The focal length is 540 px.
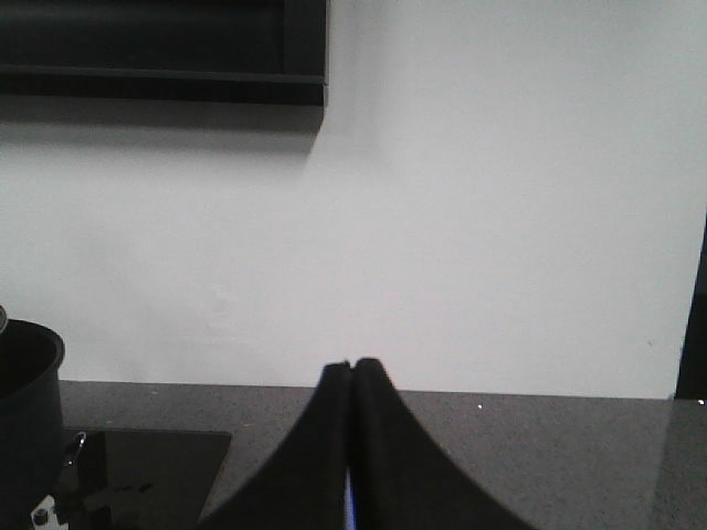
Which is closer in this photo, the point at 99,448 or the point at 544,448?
the point at 99,448

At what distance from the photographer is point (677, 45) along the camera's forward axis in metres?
0.508

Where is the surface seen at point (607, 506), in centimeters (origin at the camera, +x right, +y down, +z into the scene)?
(20.6, 20.4, 44.1)

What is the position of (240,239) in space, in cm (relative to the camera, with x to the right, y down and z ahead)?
(-11.5, -1.4, 56.7)

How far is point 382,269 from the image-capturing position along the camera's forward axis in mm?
572

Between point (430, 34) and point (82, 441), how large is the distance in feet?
1.465

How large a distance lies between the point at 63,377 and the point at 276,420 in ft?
0.851

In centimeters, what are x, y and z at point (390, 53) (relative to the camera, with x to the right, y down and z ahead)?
(3.8, -18.8, 51.8)

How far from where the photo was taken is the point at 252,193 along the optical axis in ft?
1.820

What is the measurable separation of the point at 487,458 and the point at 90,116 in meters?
0.501

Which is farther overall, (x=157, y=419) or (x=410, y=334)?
(x=410, y=334)

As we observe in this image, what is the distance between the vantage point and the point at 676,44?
50.8 centimetres

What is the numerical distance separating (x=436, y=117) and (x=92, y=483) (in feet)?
1.406

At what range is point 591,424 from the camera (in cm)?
55.5

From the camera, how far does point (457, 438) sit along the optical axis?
20.47 inches

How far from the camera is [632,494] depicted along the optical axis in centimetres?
45.5

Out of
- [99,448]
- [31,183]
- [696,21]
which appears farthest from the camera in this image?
[31,183]

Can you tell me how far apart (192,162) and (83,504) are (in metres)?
0.314

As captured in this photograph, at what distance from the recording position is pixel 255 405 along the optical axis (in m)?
0.562

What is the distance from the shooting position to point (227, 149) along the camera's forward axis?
545 millimetres

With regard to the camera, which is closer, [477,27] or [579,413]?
[477,27]

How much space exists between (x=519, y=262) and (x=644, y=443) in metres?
0.207

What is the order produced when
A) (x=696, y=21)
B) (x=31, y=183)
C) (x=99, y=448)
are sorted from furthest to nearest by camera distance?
1. (x=31, y=183)
2. (x=696, y=21)
3. (x=99, y=448)
